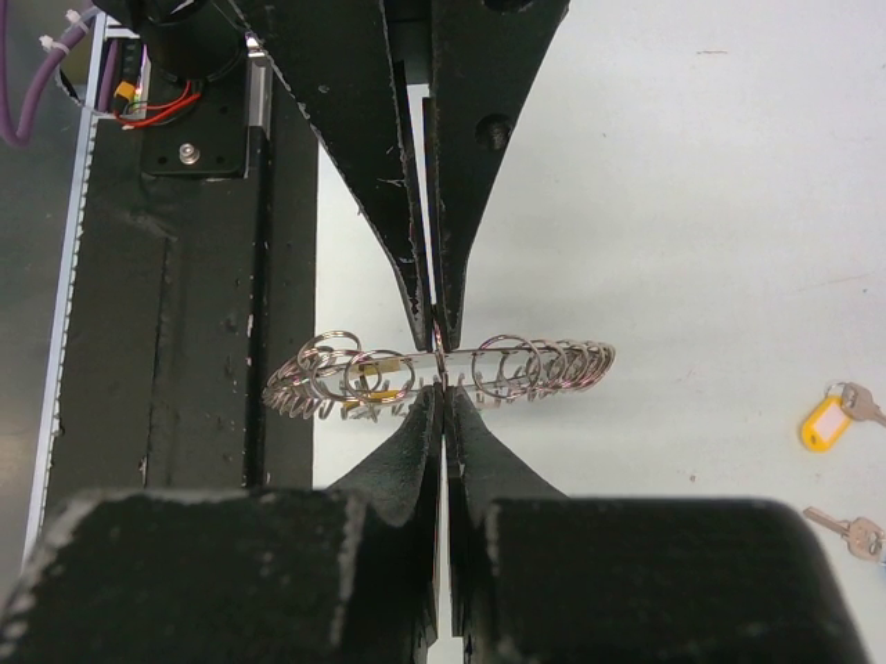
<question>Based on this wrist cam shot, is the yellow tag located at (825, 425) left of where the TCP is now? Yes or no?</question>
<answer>No</answer>
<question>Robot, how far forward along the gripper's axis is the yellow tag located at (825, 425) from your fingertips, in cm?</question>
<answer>10.1</answer>
